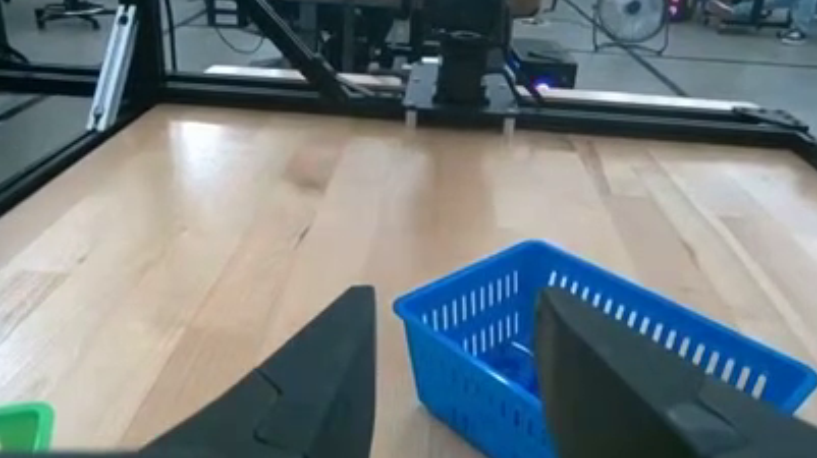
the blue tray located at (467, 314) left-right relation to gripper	right
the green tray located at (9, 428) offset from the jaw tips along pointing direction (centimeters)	9
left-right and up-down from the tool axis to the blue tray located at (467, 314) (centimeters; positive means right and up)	3, -11
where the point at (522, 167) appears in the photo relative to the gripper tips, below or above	above
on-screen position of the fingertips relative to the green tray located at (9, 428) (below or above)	above
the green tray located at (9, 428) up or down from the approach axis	down
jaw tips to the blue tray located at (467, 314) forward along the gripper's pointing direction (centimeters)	20
